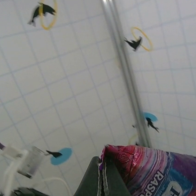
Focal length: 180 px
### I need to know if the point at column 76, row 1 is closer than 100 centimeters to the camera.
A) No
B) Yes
B)

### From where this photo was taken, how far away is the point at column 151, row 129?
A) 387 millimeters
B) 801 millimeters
B)

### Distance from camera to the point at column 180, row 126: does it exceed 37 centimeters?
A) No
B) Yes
B)

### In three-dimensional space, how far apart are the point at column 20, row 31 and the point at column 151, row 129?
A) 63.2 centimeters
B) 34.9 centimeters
A)

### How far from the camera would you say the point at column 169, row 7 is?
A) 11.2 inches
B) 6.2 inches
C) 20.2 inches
C)

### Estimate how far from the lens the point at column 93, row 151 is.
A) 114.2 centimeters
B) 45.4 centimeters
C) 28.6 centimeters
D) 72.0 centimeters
D)

